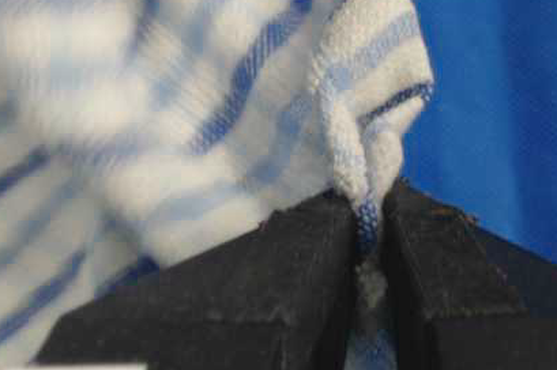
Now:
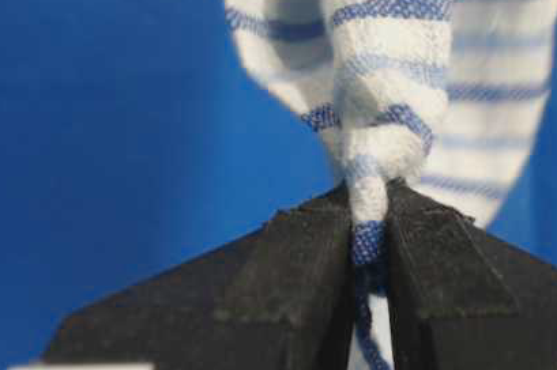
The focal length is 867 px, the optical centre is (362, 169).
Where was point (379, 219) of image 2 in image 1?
moved
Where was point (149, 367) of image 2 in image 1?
on the gripper
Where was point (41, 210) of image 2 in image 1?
out of view
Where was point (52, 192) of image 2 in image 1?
out of view
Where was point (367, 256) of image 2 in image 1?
moved
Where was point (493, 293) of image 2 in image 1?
on the gripper
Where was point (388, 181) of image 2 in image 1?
moved
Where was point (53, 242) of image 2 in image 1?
out of view
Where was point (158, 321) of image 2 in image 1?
on the gripper
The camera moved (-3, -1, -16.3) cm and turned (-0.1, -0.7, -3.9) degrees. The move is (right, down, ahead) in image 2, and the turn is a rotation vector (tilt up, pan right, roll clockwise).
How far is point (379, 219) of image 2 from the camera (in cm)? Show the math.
Match in image 1: it moved, so can't triangulate
Estimated depth ≈ 13.2 cm
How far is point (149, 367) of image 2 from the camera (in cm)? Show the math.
Match in image 1: it moves with the camera, so can't triangulate
Estimated depth ≈ 8.2 cm
